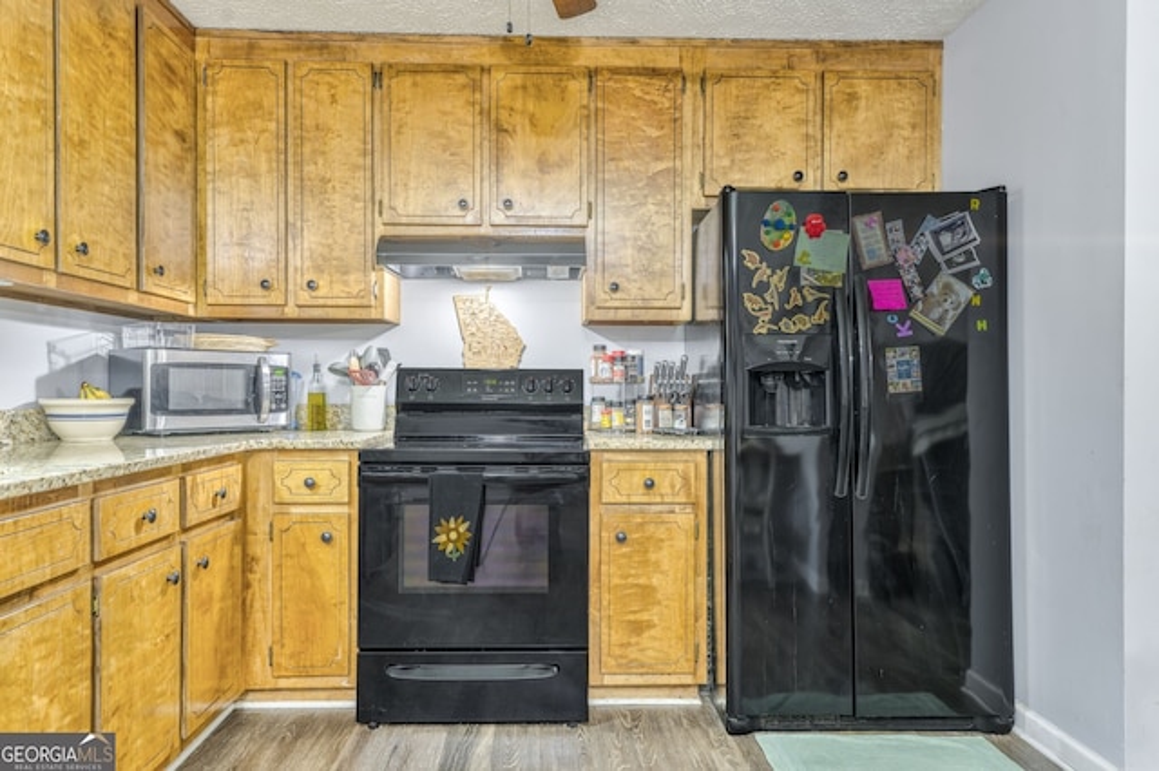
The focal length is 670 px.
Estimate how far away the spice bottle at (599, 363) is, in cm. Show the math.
Edges: (600, 343), (599, 383)
Actual size ≈ 17.5 cm
Size in pixels = √((600 - 599)² + (383 - 343)²) = 40 px
Distance = focal length × actual size / size in pixels = 670 × 17.5 / 40 = 293.1 cm
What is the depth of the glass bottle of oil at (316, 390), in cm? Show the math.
Edges: (315, 358), (314, 431)
Actual size ≈ 30.9 cm
Size in pixels = √((315 - 314)² + (431 - 358)²) = 73 px
Distance = focal length × actual size / size in pixels = 670 × 30.9 / 73 = 283.6 cm
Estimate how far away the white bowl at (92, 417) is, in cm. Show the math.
Edges: (38, 403), (134, 401)
Actual size ≈ 29.9 cm
Size in pixels = √((134 - 38)² + (403 - 401)²) = 96 px
Distance = focal length × actual size / size in pixels = 670 × 29.9 / 96 = 208.7 cm
